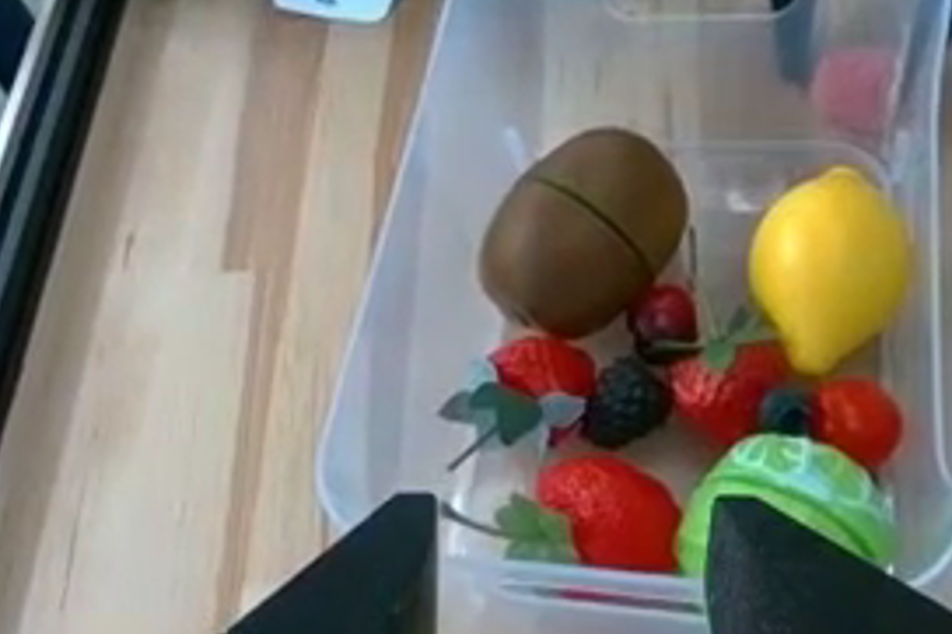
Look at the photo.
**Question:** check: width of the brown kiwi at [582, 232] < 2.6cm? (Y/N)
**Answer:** N

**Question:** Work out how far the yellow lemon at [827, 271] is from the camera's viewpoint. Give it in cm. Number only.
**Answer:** 29.6

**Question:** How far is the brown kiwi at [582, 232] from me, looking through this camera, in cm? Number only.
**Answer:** 31.7

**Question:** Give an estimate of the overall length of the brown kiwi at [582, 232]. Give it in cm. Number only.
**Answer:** 6.6

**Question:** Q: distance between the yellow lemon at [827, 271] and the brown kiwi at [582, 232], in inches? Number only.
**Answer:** 2.6

